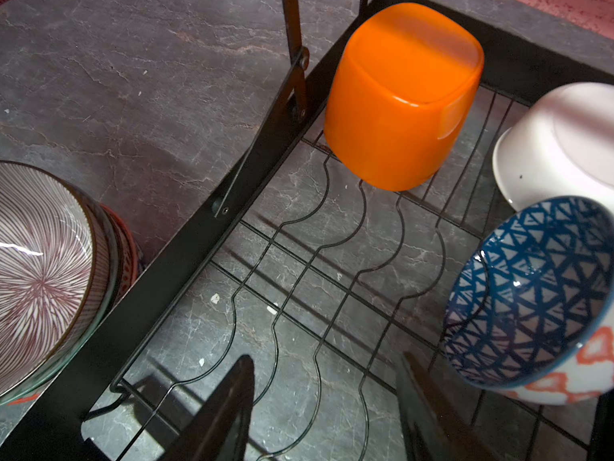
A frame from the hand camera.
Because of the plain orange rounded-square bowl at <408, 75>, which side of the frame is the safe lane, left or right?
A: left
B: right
A
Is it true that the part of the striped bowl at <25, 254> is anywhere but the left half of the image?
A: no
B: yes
A
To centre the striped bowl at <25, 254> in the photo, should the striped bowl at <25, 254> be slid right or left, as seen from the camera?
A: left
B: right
B
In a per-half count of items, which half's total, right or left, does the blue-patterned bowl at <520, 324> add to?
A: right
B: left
A
